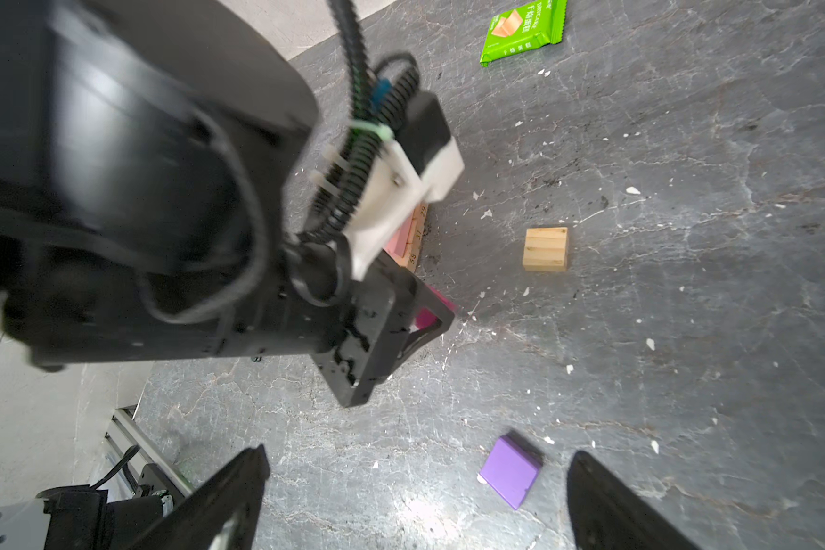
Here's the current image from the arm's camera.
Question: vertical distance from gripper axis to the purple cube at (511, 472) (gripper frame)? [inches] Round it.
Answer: Down: 4 in.

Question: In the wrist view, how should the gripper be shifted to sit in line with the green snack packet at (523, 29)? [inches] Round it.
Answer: Right: 4 in; up: 6 in.

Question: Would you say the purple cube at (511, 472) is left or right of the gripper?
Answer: Right.

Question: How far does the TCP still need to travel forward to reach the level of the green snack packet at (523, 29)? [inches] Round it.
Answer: About 13 in.

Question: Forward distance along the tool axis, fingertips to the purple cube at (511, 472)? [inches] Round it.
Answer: About 3 in.

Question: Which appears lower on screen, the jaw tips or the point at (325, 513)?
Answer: The point at (325, 513).

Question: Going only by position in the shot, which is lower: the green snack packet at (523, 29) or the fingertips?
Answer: The fingertips.

